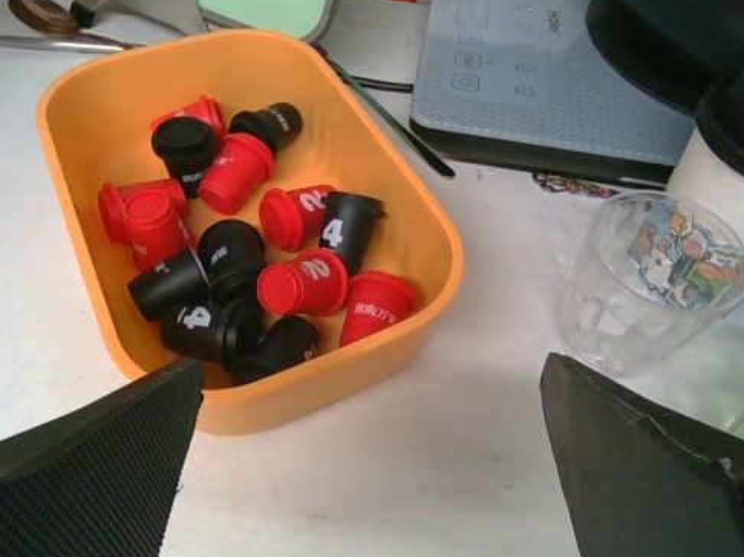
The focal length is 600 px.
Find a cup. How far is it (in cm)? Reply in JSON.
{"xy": [662, 268], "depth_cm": 32.3}
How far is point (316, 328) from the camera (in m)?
0.30
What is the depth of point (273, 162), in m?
0.37
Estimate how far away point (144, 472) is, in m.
0.12
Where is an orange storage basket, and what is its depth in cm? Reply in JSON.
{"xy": [97, 114], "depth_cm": 35.8}
